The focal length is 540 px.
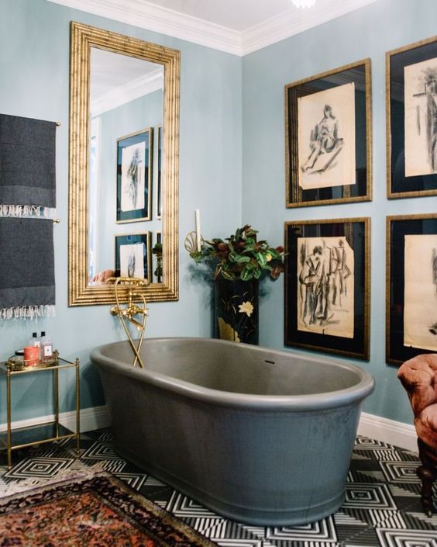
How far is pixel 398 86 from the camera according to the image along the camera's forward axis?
10.0ft

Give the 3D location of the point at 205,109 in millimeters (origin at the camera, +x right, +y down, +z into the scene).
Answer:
(-94, -1213, 3967)

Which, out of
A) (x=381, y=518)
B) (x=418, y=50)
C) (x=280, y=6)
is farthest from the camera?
(x=280, y=6)

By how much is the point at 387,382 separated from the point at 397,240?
0.83 metres

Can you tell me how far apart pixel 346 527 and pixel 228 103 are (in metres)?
3.03

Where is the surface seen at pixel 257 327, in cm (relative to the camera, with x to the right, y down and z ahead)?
(28, 39, 382)

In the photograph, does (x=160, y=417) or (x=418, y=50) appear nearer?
(x=160, y=417)

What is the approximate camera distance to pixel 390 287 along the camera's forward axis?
3121mm

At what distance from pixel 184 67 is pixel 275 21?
2.34 feet

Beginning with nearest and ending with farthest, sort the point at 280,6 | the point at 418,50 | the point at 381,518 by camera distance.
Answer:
the point at 381,518 → the point at 418,50 → the point at 280,6

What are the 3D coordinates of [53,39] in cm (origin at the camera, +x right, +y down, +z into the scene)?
(-99, -140, 322)

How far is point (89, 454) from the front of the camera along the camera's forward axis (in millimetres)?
3002

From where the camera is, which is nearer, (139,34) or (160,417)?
(160,417)

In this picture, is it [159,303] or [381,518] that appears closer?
[381,518]

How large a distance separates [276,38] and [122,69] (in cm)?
114

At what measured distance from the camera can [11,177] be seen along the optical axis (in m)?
3.00

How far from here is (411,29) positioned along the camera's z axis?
9.86ft

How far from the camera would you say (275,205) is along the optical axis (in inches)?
152

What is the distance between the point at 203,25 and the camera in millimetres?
3848

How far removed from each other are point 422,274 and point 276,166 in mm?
1383

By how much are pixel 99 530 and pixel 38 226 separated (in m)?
1.70

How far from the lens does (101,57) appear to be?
3436 millimetres

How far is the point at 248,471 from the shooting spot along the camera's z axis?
2.16 m
